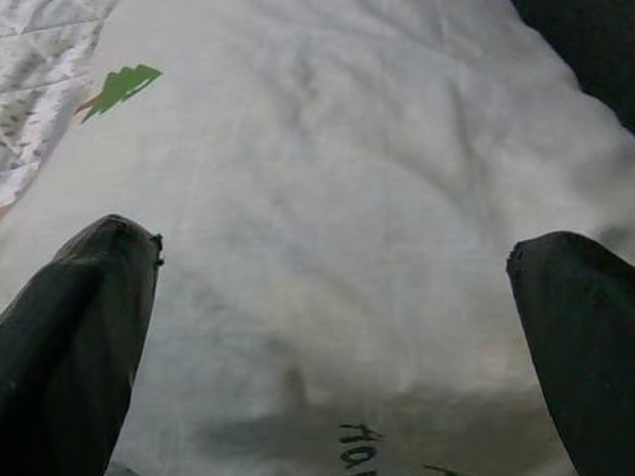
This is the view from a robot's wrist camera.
**What is the depth value of the pillow @ (359, 109)? Measure in inches.**
9.1 inches

**Depth estimate for the point at (235, 379), please. Measure in inches.**
8.1 inches

**I need to know: is the point at (41, 224) nearer the camera than the point at (625, 100) is?**
yes

**does the point at (292, 344) exceed 10 inches in distance from the camera**
no

**From the camera, how far is the point at (3, 422)? Measure in inches.**
2.1 inches

**Estimate the camera's range to the point at (408, 383). Measure in inches.**
7.5 inches

**Find the depth of the point at (294, 16). Measure in inches.**
10.9 inches

